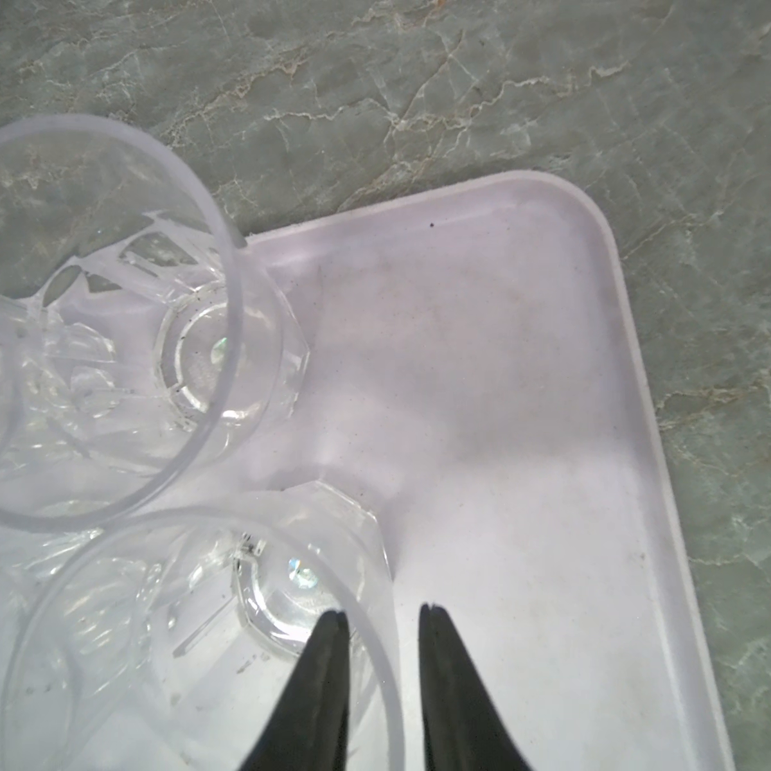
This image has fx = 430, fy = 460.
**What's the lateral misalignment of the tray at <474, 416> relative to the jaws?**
About 3.8 cm to the right.

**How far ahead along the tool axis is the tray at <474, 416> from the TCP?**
Close to 8.4 cm.

